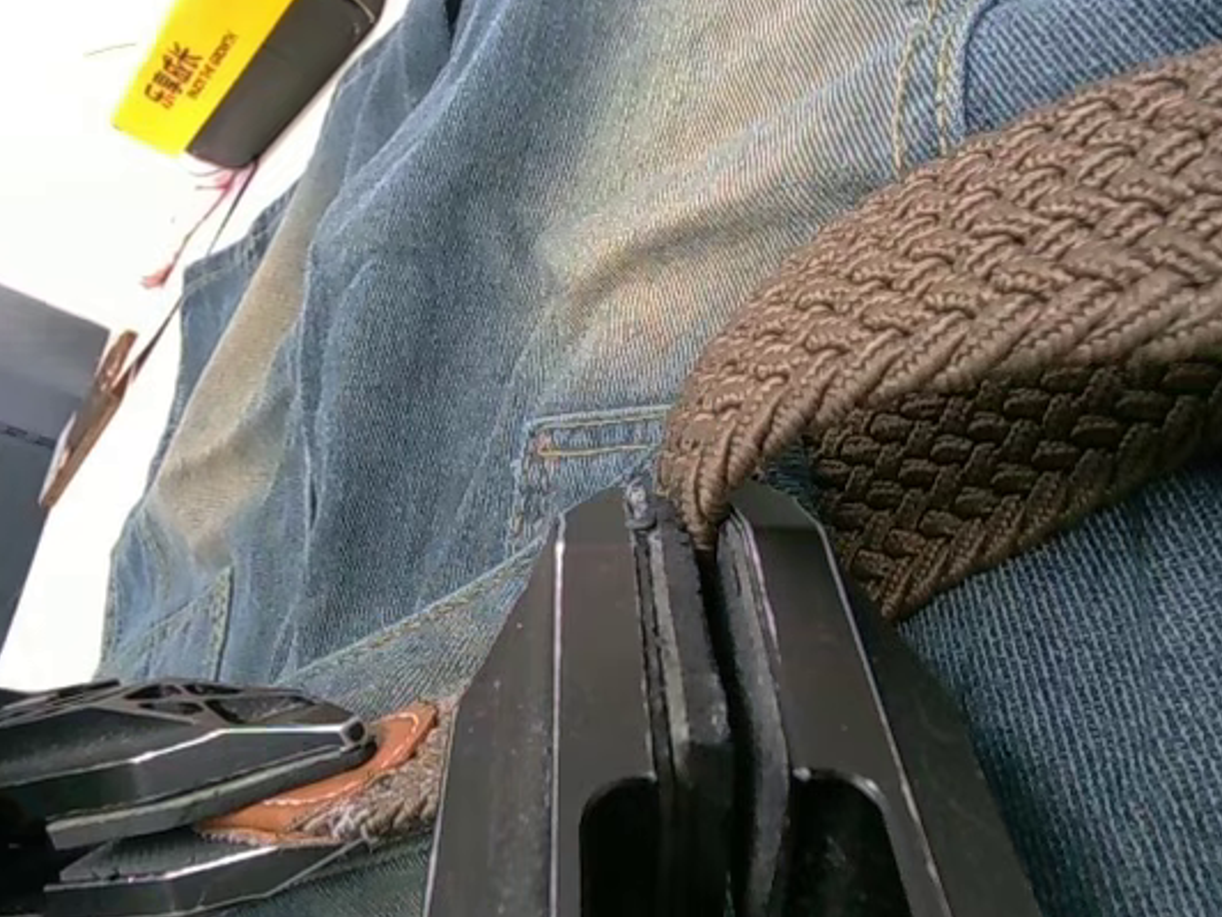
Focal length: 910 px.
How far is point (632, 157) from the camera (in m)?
0.167
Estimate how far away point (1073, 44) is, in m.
0.097
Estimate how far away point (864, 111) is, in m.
0.114
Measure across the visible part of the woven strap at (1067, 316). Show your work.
Real span ≈ 3.3 cm
Endpoints: (972, 143), (1154, 473)
Span in pixels = √((1154 - 972)² + (473 - 143)²) = 377 px
